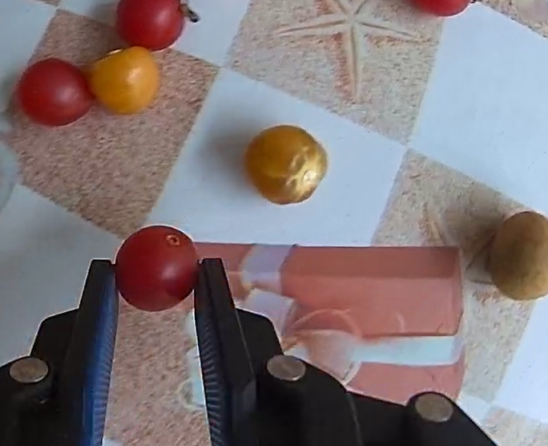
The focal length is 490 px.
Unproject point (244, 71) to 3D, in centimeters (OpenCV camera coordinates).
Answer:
(-0.9, -4.8, 15.4)

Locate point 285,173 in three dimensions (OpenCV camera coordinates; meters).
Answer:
(0.003, -0.013, 0.136)

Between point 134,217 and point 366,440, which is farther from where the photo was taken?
point 134,217

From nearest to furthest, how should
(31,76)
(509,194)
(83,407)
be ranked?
(83,407)
(31,76)
(509,194)

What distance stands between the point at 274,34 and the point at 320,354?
0.337 feet

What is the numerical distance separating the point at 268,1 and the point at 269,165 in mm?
61

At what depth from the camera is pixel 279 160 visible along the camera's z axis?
0.136m

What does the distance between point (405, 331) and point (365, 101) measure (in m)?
0.073

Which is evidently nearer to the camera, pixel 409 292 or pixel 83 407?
pixel 83 407

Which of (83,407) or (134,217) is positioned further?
(134,217)

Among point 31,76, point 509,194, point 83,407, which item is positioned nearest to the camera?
point 83,407

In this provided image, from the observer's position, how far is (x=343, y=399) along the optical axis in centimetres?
7.2

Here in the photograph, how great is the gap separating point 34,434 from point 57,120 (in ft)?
0.352

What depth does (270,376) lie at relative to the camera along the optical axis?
7.6 cm

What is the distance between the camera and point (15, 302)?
0.147 m

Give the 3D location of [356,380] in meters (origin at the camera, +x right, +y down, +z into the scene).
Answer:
(0.028, 0.049, 0.149)

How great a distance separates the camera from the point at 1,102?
0.494ft

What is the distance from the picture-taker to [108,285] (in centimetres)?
10.5

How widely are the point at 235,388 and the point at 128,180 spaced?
95mm

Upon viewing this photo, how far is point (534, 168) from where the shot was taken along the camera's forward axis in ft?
0.507

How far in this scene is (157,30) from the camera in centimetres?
13.8

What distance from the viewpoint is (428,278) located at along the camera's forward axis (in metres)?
0.151

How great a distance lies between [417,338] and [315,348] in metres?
0.033
